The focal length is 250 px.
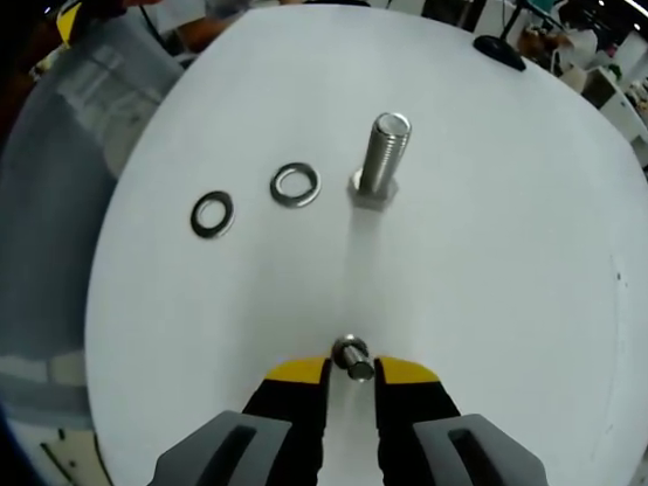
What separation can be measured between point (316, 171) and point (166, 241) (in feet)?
0.402

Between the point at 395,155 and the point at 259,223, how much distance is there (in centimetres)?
9.5

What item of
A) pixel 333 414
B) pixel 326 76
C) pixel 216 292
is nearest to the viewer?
pixel 333 414

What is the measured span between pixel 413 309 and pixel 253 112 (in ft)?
0.670

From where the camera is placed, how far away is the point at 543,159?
0.597ft

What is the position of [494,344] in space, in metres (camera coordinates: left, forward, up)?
(-0.115, 0.130, -0.069)

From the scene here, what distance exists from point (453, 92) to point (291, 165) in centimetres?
19.6

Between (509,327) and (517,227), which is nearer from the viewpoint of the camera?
(509,327)

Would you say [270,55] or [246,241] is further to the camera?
[270,55]

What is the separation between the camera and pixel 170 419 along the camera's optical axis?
4.59 inches

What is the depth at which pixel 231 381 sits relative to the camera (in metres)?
0.128

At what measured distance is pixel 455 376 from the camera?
125 millimetres

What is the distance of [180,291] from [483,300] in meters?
0.206

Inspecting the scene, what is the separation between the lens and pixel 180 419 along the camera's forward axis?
0.117 metres

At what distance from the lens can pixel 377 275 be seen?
0.148m

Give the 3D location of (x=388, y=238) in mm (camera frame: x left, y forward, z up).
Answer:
(-41, 155, 3)

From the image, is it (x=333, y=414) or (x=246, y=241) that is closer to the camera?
(x=333, y=414)

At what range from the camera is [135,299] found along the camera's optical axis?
0.475ft

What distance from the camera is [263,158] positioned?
0.579ft

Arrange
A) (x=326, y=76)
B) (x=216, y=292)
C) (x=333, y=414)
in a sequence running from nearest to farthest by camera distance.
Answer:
(x=333, y=414) → (x=216, y=292) → (x=326, y=76)

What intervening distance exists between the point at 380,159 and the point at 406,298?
83mm

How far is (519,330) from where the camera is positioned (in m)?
0.131

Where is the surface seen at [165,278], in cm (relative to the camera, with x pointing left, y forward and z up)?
(11.4, 14.9, -2.4)
